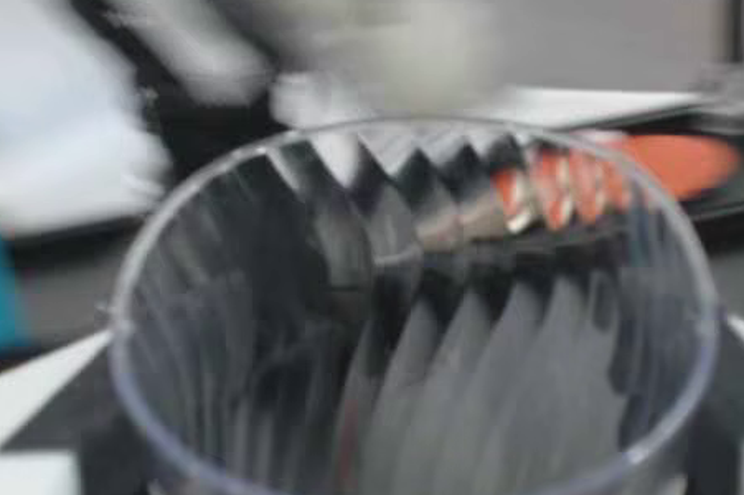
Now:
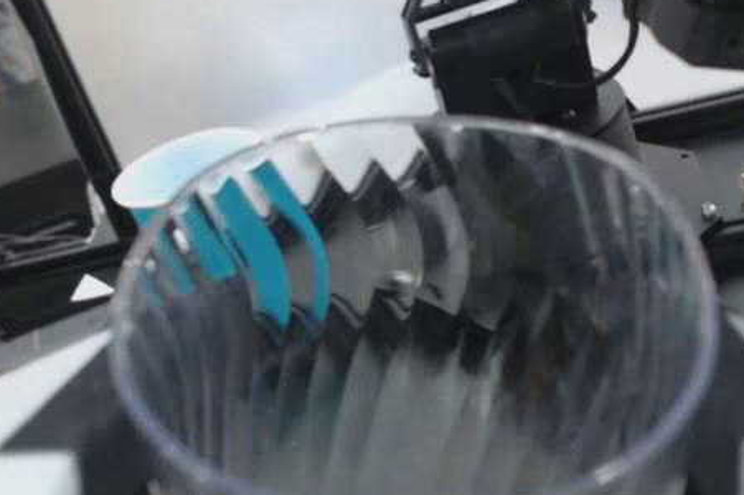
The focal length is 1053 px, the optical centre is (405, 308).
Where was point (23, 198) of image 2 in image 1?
out of view
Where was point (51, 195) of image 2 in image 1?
out of view
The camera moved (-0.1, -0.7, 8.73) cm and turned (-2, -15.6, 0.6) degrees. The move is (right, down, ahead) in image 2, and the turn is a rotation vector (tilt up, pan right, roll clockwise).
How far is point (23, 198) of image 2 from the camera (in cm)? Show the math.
Match in image 1: out of view, so can't triangulate
Estimated depth ~ 212.2 cm
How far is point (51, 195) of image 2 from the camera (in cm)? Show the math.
Match in image 1: out of view, so can't triangulate
Estimated depth ~ 212.7 cm
